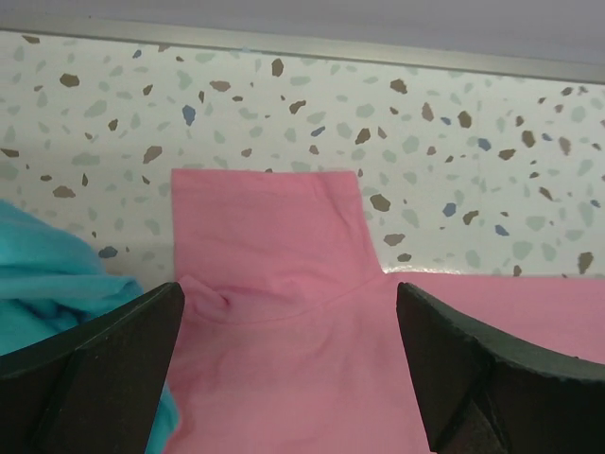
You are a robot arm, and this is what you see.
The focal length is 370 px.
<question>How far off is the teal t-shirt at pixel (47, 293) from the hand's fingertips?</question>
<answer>9.8 centimetres.</answer>
